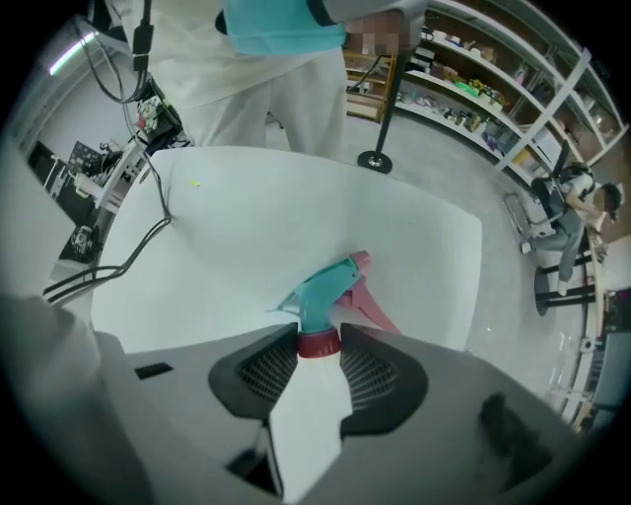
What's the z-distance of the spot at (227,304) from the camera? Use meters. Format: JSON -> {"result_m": 0.154}
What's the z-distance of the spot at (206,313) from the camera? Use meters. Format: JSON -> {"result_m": 0.152}
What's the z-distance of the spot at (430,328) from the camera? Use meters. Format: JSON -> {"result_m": 0.129}
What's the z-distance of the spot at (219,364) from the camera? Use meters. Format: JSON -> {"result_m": 0.051}
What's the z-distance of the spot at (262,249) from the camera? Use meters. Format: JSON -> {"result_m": 0.167}
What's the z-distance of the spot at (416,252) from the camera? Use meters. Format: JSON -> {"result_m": 0.151}
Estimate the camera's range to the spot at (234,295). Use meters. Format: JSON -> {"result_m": 0.156}
